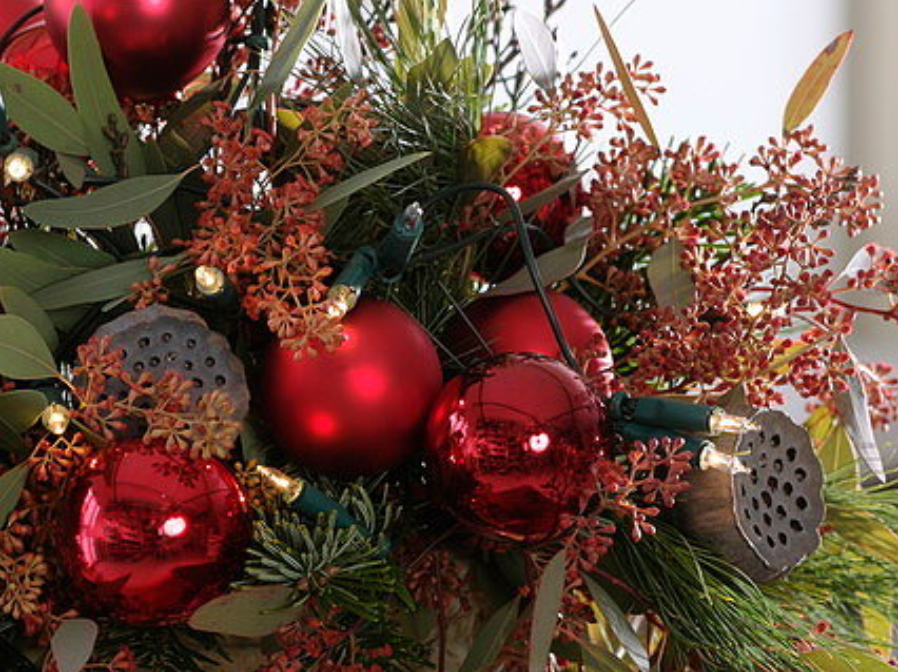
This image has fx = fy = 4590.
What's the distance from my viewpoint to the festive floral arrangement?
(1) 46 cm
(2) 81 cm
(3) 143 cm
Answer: (3) 143 cm
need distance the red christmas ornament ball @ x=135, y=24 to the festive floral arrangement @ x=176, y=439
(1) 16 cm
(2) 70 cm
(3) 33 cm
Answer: (1) 16 cm
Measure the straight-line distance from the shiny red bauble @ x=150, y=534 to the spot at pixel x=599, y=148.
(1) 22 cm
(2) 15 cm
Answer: (1) 22 cm
